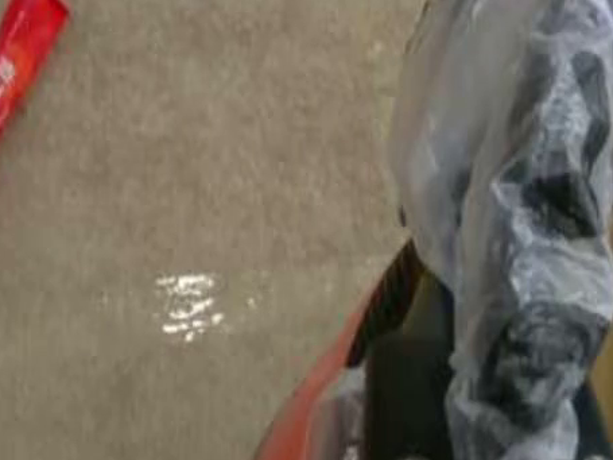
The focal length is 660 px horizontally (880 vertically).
(1) Let me know how far beyond the surface at (x=196, y=387) the surface at (x=228, y=2) sits along the viewing direction.
Solution: 161 millimeters
